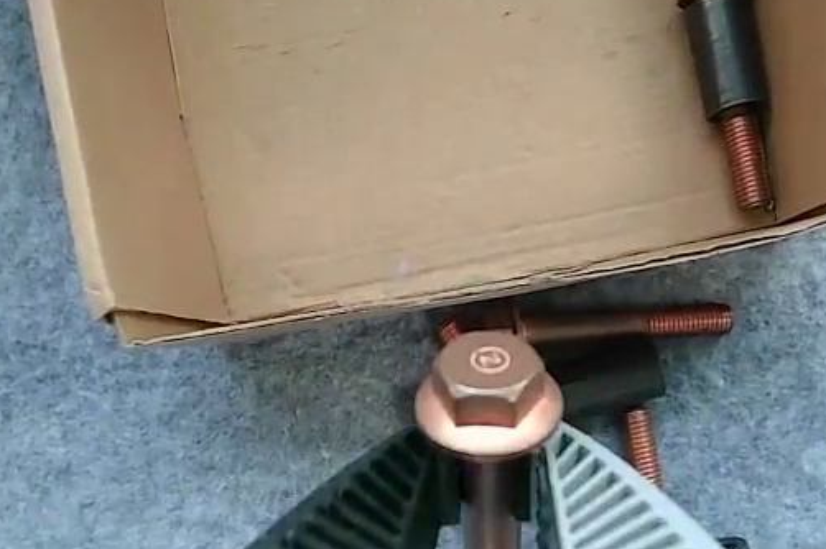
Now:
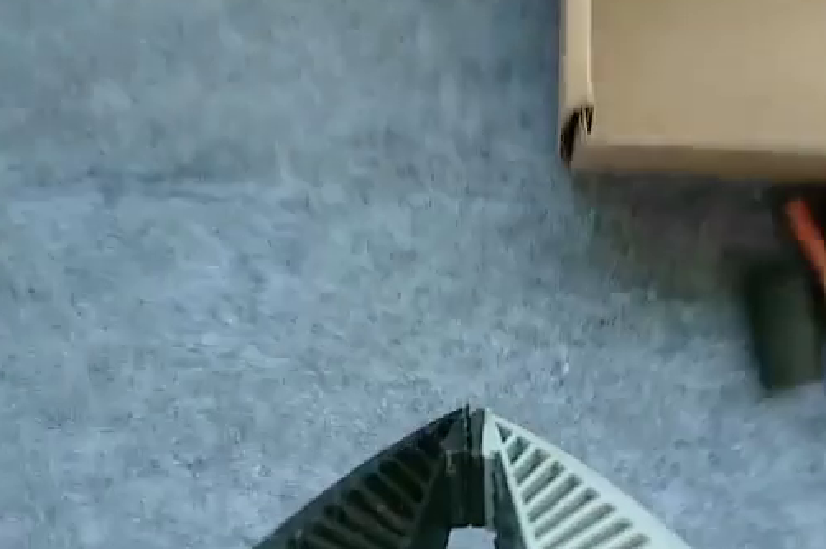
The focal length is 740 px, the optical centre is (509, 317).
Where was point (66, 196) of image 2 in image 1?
out of view
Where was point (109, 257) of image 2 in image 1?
out of view
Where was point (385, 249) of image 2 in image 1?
[34, 463]
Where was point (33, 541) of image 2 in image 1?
out of view
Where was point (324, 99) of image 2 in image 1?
out of view
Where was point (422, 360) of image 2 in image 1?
out of view
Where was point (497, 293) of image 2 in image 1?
[164, 485]
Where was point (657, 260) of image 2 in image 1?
[328, 413]
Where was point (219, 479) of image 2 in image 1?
out of view
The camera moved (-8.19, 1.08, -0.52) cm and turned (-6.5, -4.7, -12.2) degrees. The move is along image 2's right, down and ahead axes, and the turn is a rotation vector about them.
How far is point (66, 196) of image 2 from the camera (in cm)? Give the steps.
In image 1: out of view, so can't triangulate
Depth by eye: about 23.4 cm
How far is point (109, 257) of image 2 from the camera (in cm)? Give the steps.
In image 1: out of view, so can't triangulate
Depth by eye: about 23.4 cm
